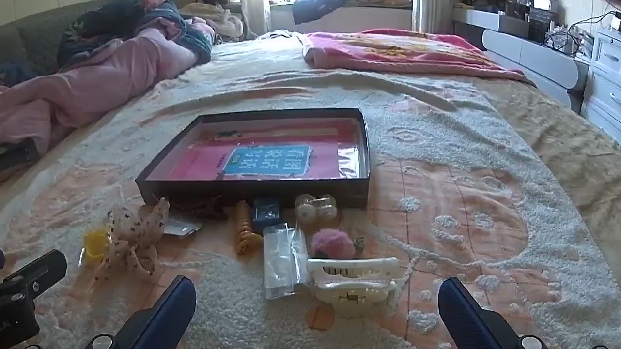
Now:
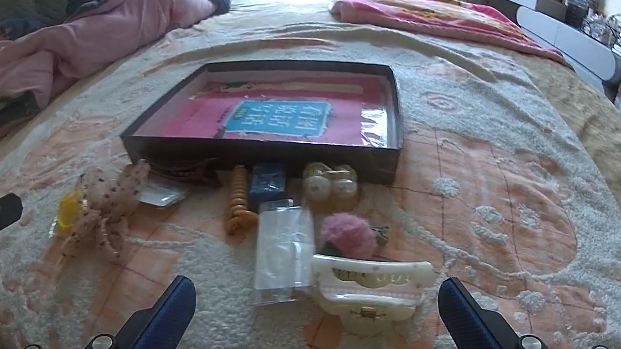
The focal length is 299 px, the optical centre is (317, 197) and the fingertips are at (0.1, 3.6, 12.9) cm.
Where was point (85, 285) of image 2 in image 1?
[120, 301]
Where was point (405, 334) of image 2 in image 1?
[383, 312]
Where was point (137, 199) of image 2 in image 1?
[162, 230]
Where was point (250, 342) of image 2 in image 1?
[265, 328]
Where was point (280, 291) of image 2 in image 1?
[285, 287]
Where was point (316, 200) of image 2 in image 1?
[306, 223]
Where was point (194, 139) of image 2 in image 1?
[199, 181]
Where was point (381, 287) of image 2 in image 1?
[360, 277]
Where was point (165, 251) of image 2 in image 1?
[189, 270]
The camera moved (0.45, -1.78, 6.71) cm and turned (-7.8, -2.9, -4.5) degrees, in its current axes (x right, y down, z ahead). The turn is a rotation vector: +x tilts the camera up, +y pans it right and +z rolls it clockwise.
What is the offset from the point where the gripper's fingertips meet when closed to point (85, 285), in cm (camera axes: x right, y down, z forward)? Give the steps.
Same point in image 1: (120, 301)
Lens distortion: too large to triangulate
Estimated depth ≈ 18.0 cm
Right of the camera ≈ -18.8 cm
Down from the camera ≈ 7.1 cm
From the fingertips = (right, down, depth) − fingertips = (-18.8, 7.1, 18.0) − (0.1, 3.6, 12.9) = (-18.9, 3.5, 5.1) cm
If I closed now, would that point be between the fingertips? no
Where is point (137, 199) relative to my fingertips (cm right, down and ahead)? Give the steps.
Same point in image 1: (162, 230)
Lens distortion: too large to triangulate
Estimated depth ≈ 21.8 cm
Right of the camera ≈ -15.0 cm
Down from the camera ≈ 0.1 cm
From the fingertips = (right, down, depth) − fingertips = (-15.0, 0.1, 21.8) − (0.1, 3.6, 12.9) = (-15.1, -3.5, 8.9) cm
If I closed now, would that point be between the fingertips? no
